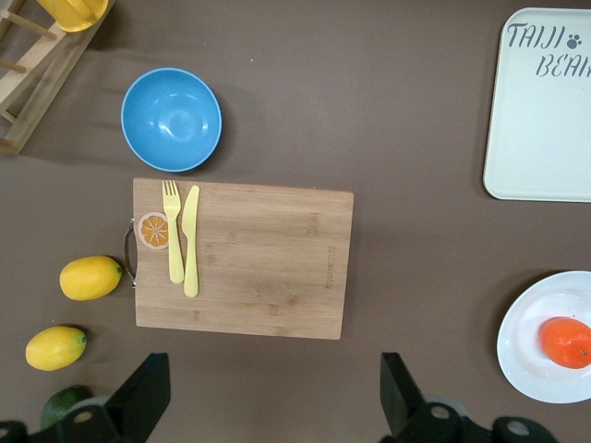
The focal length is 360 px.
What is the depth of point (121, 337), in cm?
58.5
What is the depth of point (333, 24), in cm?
50.1
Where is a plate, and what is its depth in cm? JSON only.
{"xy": [530, 341], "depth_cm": 58.2}
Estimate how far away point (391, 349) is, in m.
0.589
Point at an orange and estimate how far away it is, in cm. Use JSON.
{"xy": [566, 341], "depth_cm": 54.8}
